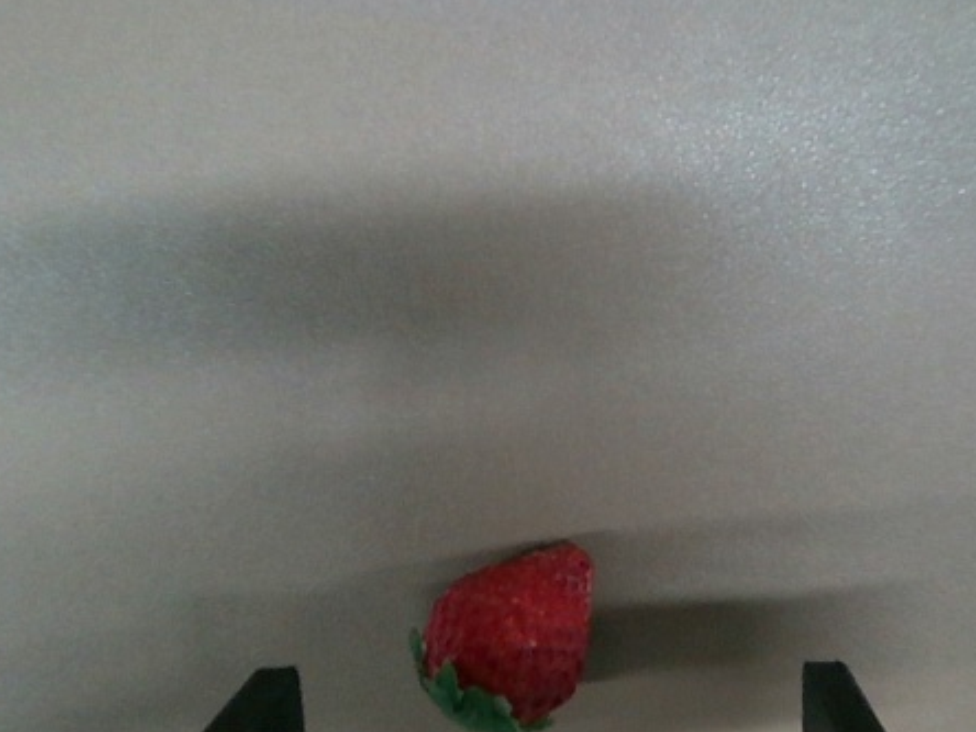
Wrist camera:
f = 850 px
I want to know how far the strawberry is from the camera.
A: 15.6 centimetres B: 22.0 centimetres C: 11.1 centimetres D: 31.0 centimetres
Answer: A: 15.6 centimetres
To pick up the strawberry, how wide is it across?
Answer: 3.4 centimetres
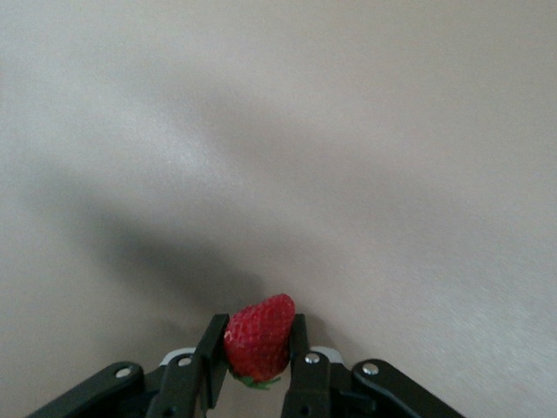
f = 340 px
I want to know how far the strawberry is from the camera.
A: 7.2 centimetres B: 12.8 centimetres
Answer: B: 12.8 centimetres
